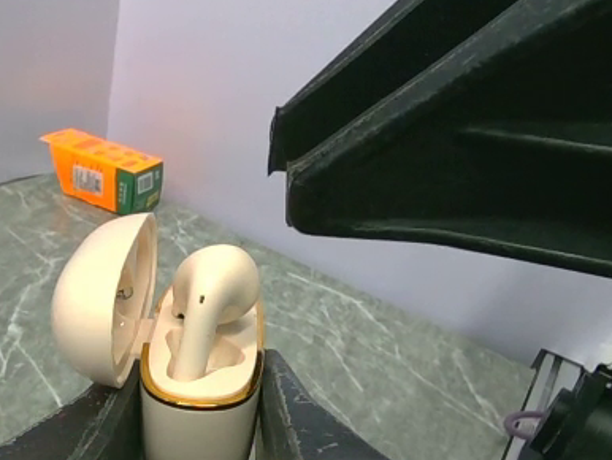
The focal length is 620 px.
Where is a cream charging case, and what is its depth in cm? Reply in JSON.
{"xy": [200, 419], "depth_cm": 10.6}
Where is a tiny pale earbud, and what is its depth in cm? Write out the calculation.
Pixel: (219, 276)
Edge pixels: (173, 311), (244, 313)
Apparent size = √((244 - 173)² + (313 - 311)²) = 71 px
Physical size ≈ 1.4 cm
Distance = focal length · physical size / apparent size = 620 · 1.4 / 71 = 12.2 cm
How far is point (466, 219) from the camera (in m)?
0.122
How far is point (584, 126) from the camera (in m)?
0.108
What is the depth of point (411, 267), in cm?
78.8
